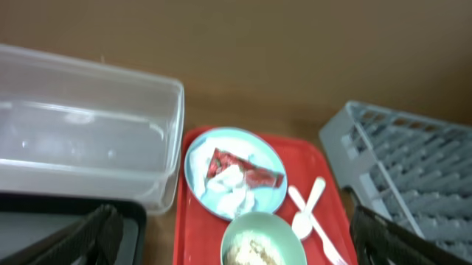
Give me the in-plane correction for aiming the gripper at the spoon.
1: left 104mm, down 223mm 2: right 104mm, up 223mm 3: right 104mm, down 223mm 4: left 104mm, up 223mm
3
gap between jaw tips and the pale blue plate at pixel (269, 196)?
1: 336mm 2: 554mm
1
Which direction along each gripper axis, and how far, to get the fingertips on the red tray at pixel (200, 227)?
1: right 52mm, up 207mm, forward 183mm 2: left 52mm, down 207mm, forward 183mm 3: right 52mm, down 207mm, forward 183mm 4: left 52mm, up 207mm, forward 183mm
2
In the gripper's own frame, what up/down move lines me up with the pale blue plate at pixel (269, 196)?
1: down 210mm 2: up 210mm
1
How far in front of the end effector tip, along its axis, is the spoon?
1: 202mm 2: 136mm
1
